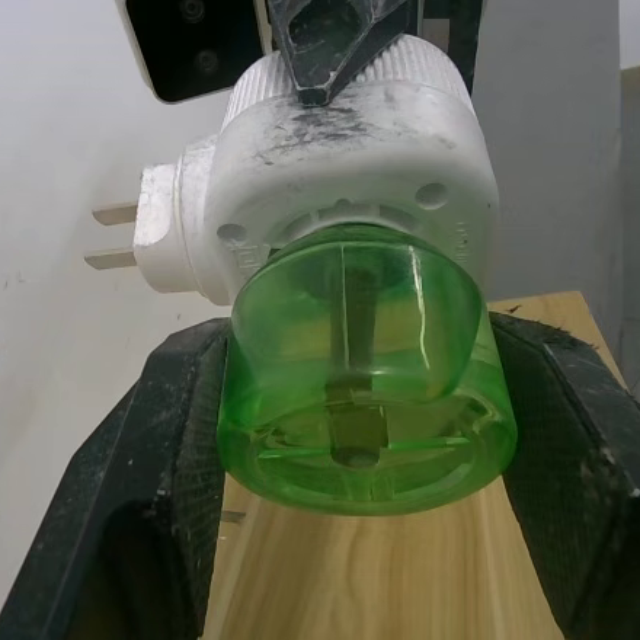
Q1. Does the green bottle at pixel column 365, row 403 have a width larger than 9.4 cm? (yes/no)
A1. no

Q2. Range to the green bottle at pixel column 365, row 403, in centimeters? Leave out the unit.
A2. 7.4

